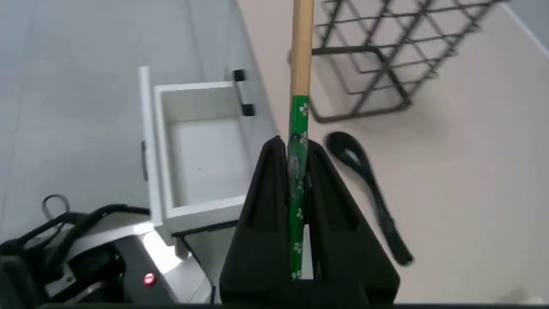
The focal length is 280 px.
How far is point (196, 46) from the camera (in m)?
1.32
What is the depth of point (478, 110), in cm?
44.0
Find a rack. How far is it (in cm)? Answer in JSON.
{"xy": [395, 25], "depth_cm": 49.2}
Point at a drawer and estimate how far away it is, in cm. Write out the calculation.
Pixel: (199, 163)
Opposite edges: (200, 83), (204, 226)
Span in the image = √((204 − 200)² + (226 − 83)²) = 143 px
True span ≈ 33.9 cm
Distance from the camera = focal length × true span ÷ span in the image = 280 × 33.9 ÷ 143 = 66.4 cm
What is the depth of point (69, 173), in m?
1.01
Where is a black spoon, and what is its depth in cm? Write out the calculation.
Pixel: (344, 147)
Opposite edges: (335, 132), (413, 260)
Span in the image = √((413 − 335)² + (260 − 132)²) = 150 px
True span ≈ 16.1 cm
Distance from the camera = focal length × true span ÷ span in the image = 280 × 16.1 ÷ 150 = 30.1 cm
